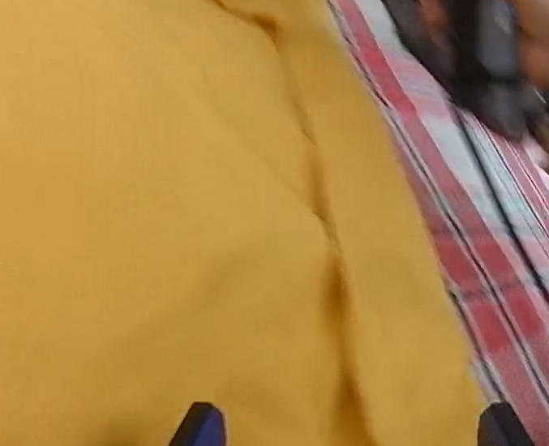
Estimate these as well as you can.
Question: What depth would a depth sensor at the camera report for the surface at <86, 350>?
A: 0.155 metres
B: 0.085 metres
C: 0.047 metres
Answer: A

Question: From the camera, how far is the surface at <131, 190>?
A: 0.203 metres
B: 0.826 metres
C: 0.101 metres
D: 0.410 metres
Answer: A

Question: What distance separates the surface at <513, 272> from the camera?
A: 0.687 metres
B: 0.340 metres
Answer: B

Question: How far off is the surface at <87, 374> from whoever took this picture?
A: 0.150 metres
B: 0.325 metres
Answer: A

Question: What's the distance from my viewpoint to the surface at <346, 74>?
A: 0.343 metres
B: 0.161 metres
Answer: A

